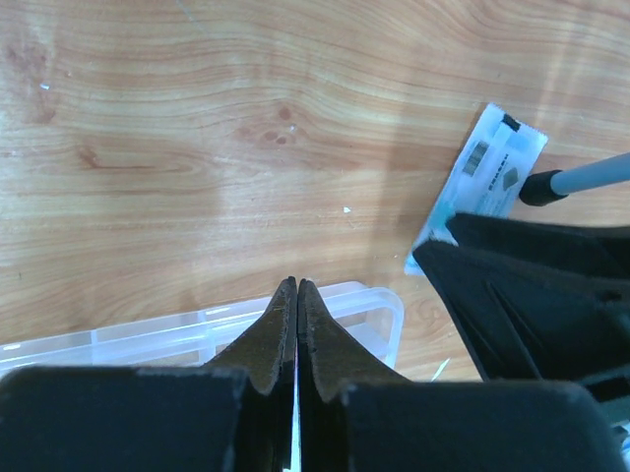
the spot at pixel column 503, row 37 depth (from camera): 21.8 cm
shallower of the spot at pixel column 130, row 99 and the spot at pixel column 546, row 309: The spot at pixel column 130, row 99
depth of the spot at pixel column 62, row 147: 14.6 cm
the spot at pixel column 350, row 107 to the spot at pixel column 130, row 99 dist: 9.3 cm
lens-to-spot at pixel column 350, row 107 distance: 19.3 cm
